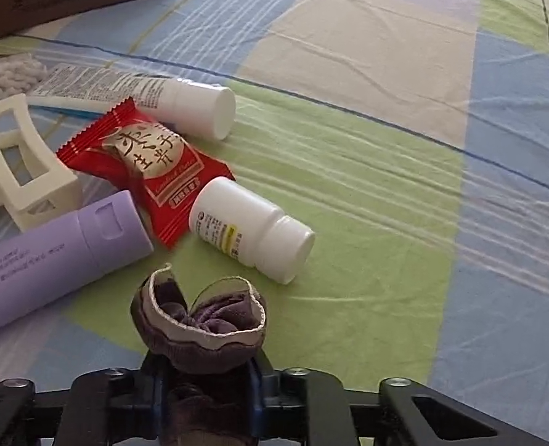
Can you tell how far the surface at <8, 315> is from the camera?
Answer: 167 millimetres
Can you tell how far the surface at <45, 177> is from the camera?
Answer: 190 millimetres
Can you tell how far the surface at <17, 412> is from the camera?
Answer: 71 millimetres
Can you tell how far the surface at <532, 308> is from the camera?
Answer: 202 millimetres
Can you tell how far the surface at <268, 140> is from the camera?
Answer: 251 millimetres
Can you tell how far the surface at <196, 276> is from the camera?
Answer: 196 millimetres
